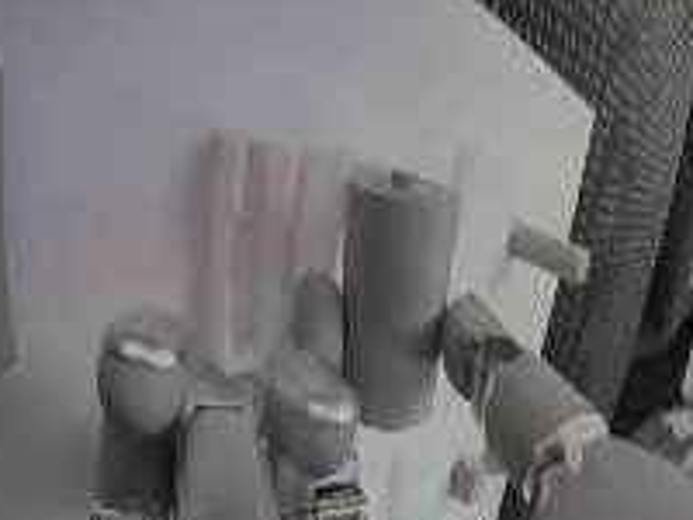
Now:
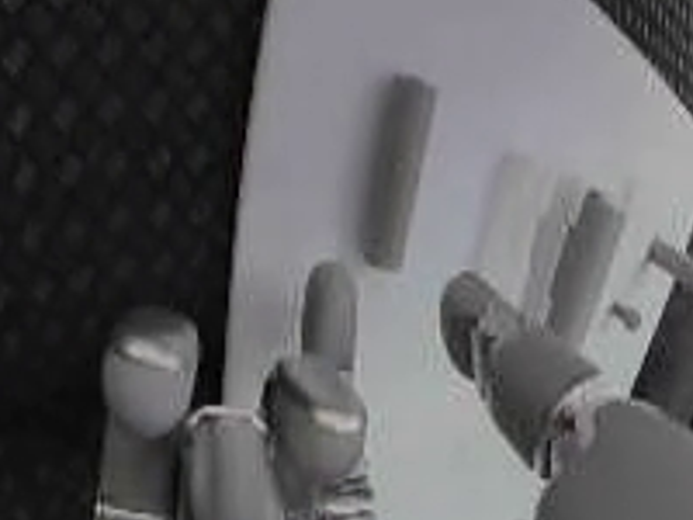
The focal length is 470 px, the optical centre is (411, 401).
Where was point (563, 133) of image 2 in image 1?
[328, 101]
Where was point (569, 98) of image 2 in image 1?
[330, 48]
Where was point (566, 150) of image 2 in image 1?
[339, 126]
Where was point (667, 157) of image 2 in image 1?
[521, 122]
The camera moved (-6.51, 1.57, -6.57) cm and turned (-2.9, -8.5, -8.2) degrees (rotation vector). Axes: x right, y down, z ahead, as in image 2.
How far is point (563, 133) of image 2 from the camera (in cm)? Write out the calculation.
In image 1: (328, 101)
Lens distortion: too large to triangulate
Estimated depth ≈ 19.9 cm
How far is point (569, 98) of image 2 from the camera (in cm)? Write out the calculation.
In image 1: (330, 48)
Lens distortion: too large to triangulate
Estimated depth ≈ 19.1 cm
